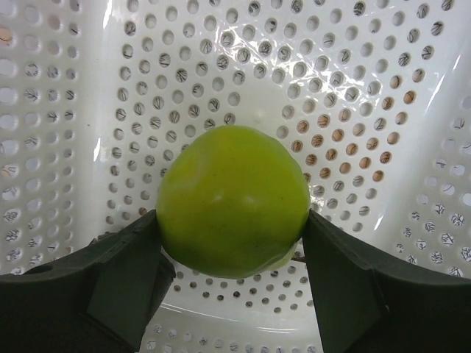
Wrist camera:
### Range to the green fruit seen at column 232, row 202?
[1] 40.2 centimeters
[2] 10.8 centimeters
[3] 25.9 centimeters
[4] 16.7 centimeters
2

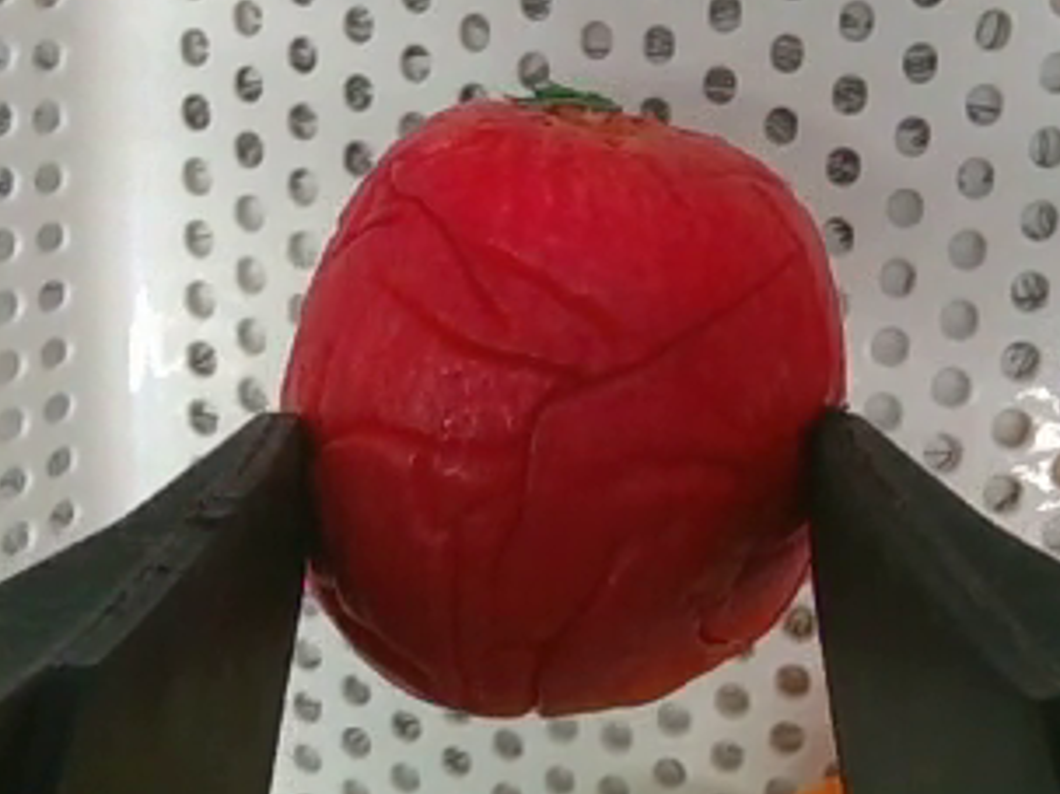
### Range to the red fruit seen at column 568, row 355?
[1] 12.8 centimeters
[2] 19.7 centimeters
1

